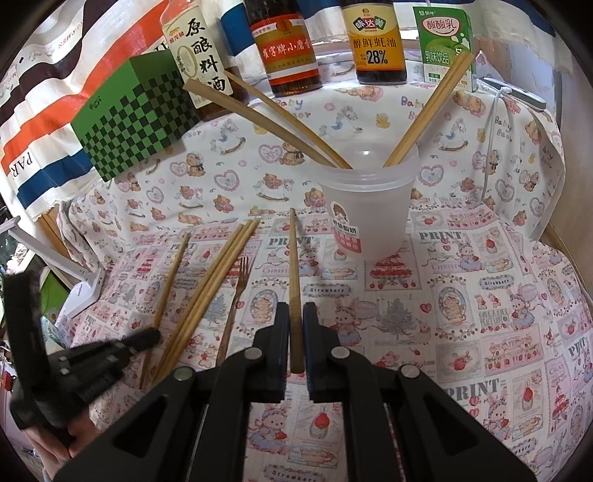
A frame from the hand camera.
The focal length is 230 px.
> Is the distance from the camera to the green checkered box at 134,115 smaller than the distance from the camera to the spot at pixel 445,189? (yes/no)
yes
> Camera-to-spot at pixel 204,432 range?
4.0 centimeters, roughly.
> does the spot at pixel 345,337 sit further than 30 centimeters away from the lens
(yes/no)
no
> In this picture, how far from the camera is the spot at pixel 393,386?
Looks like 6.4 centimeters.
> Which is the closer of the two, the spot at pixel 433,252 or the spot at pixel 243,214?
The spot at pixel 433,252 is closer.
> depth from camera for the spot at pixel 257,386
6.6 centimeters from the camera.
